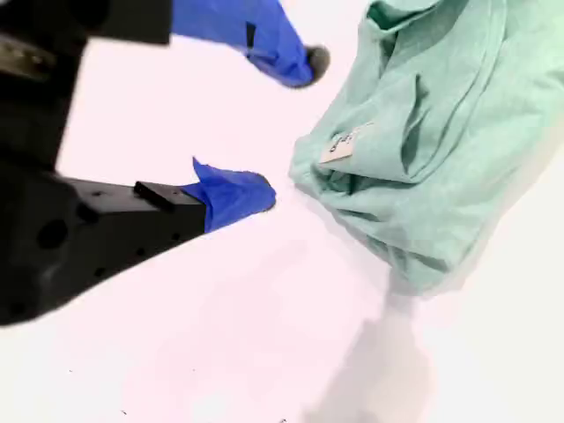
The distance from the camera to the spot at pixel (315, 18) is 25.9 centimetres.
